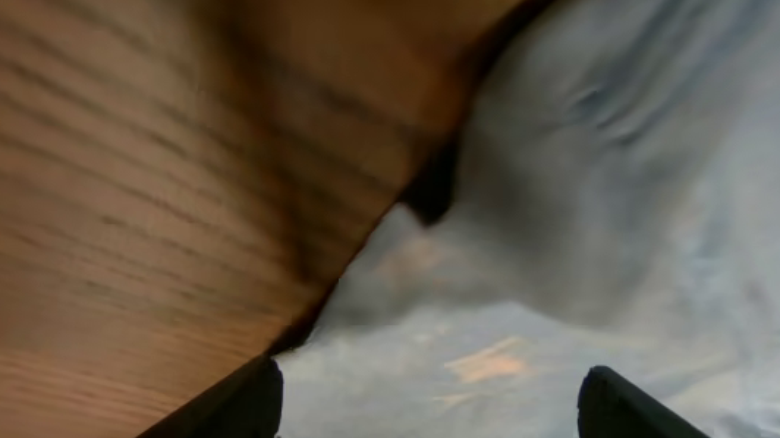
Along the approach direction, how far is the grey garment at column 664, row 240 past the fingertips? 25 millimetres
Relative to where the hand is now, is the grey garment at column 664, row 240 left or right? Right
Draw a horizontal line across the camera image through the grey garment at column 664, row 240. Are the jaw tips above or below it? Below
